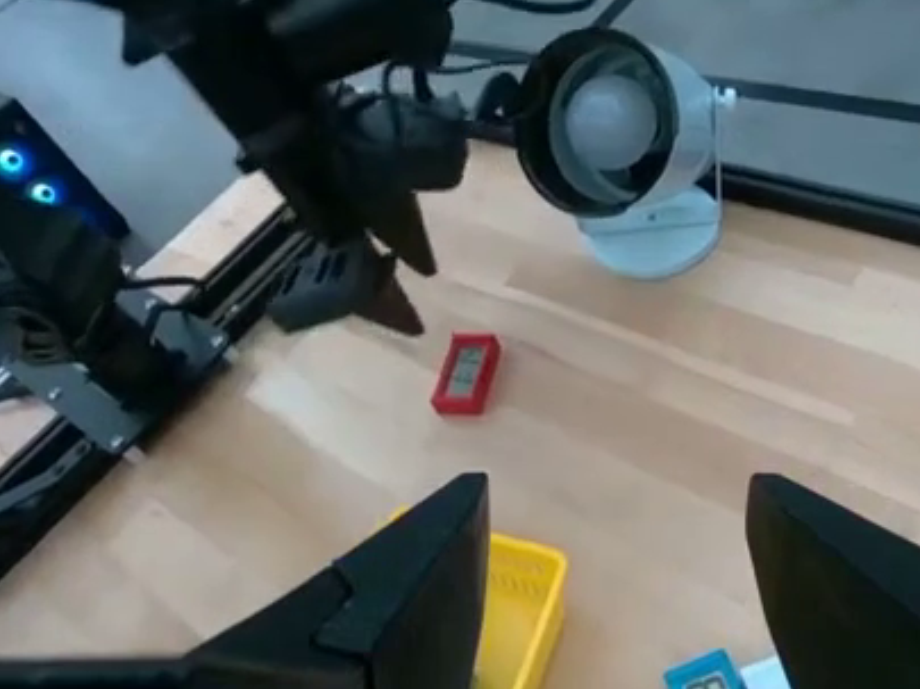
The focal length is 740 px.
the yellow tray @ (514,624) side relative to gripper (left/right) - Left.
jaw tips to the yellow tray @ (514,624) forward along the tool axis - 25.4 cm.
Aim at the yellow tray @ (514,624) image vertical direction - Down.
